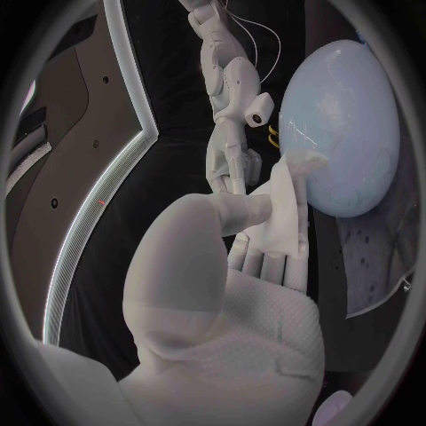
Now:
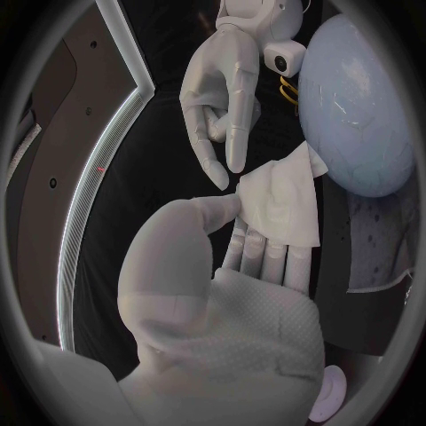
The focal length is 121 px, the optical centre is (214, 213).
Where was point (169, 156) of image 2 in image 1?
[168, 200]
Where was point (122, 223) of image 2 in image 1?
[119, 259]
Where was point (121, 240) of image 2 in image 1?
[116, 276]
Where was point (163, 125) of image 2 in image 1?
[164, 170]
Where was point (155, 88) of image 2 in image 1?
[159, 133]
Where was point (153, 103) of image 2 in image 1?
[156, 147]
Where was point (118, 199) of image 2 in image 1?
[117, 235]
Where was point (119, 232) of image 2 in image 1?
[115, 268]
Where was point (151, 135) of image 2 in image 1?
[152, 178]
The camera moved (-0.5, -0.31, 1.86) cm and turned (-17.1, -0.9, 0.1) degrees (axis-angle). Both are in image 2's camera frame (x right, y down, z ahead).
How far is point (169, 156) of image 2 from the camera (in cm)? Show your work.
In image 1: (168, 200)
Lens distortion: too large to triangulate
Depth by eye ≈ 76.5 cm
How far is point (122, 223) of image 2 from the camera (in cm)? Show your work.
In image 1: (119, 259)
Lens distortion: too large to triangulate
Depth by eye ≈ 71.0 cm
